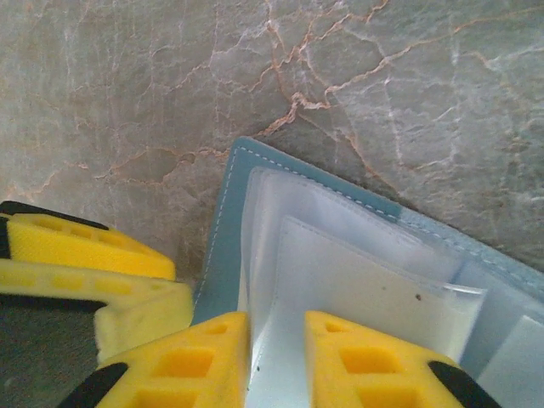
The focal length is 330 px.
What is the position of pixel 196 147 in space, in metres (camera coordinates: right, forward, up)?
(-0.033, 0.139, 0.023)

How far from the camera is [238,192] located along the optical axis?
12.2 centimetres

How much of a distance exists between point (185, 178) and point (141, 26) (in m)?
0.080

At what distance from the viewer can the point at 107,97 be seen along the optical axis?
7.27 inches

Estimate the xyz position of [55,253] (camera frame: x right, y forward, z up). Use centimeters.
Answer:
(-8.1, 12.1, -1.9)

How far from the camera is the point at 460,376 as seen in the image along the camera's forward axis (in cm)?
5.9

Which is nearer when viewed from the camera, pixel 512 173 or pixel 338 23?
pixel 512 173

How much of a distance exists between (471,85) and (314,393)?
0.257 feet

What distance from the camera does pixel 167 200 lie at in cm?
15.4

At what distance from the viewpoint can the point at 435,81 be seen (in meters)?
0.081

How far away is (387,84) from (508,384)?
0.242 feet

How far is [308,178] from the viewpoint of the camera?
0.100 meters

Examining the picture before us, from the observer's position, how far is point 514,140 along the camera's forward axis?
7.2 cm

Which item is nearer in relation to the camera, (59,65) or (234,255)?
(234,255)

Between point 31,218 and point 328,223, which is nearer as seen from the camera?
point 328,223

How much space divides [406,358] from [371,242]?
27 millimetres

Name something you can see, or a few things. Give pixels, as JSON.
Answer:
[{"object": "clear inner sleeves", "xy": [365, 272]}]

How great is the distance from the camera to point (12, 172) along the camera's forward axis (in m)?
0.310
